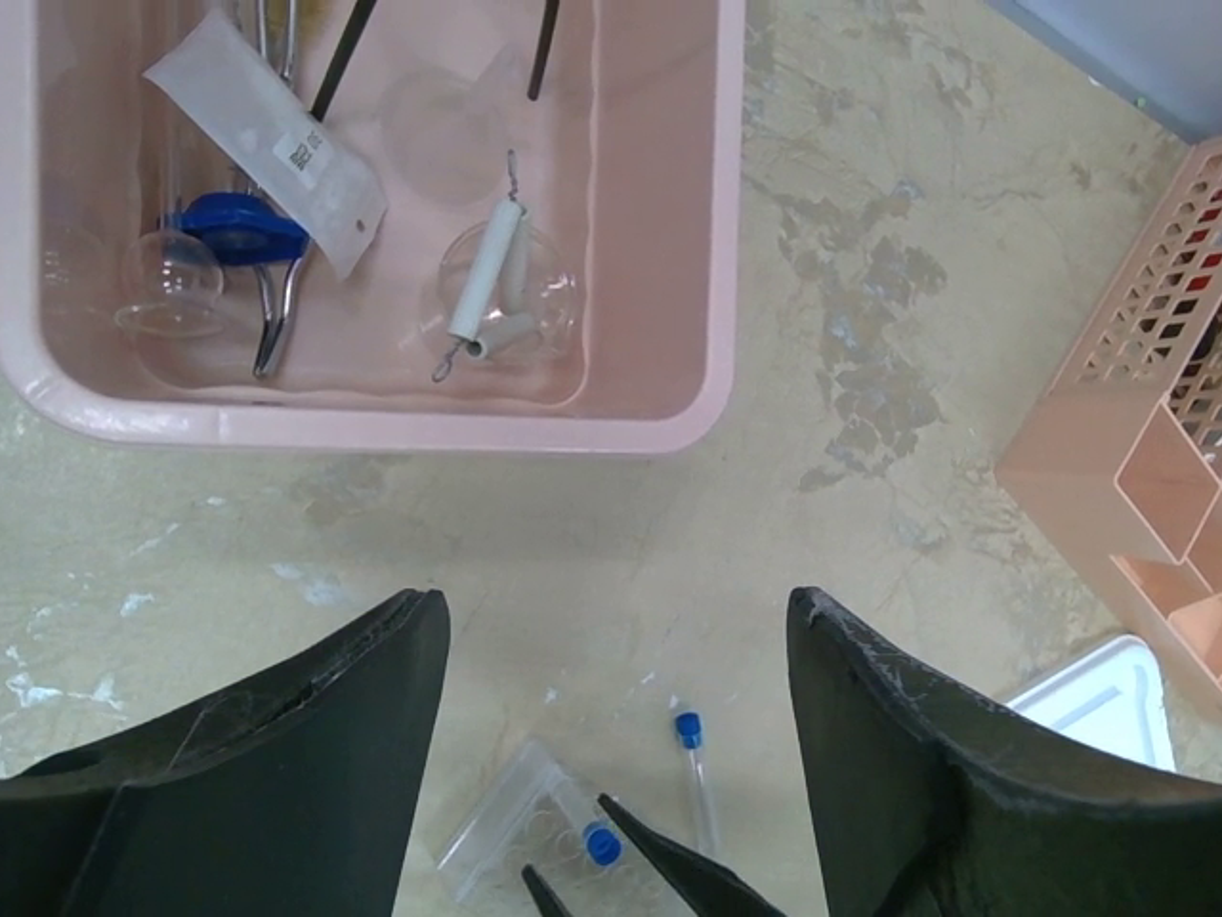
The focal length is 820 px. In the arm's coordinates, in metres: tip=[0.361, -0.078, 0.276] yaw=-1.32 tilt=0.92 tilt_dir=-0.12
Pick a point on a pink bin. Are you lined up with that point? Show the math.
Pink bin: pixel (625, 134)
Where the gripper would land, going straight down: (398, 520)
Error right in the picture ≈ 0.084 m
Error up in the picture ≈ 0.170 m
Picture right, in the arm's axes = (cos(yaw), sin(yaw)) = (cos(-1.32), sin(-1.32)) = (0.248, -0.969)
Picture up, in the arm's axes = (-sin(yaw), cos(yaw)) = (0.969, 0.248)
Move = error right * picture right + error up * picture up = 0.084 * (0.248, -0.969) + 0.170 * (0.969, 0.248) = (0.186, -0.039) m
New position = tip + move = (0.361, -0.078) + (0.186, -0.039) = (0.547, -0.117) m
Length of the move = sqrt(0.186^2 + (-0.039)^2) = 0.190 m
Lined up (within 0.02 m)? 0.190 >= 0.02, so no
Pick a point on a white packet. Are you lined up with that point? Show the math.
White packet: pixel (214, 77)
Where the gripper would land, going straight down: (398, 520)
Error right in the picture ≈ -0.075 m
Error up in the picture ≈ 0.167 m
Picture right, in the arm's axes = (cos(yaw), sin(yaw)) = (cos(-1.32), sin(-1.32)) = (0.248, -0.969)
Picture up, in the arm's axes = (-sin(yaw), cos(yaw)) = (0.969, 0.248)
Move = error right * picture right + error up * picture up = -0.075 * (0.248, -0.969) + 0.167 * (0.969, 0.248) = (0.143, 0.114) m
New position = tip + move = (0.361, -0.078) + (0.143, 0.114) = (0.504, 0.036) m
Length of the move = sqrt(0.143^2 + 0.114^2) = 0.183 m
Lined up (within 0.02 m)? 0.183 >= 0.02, so no
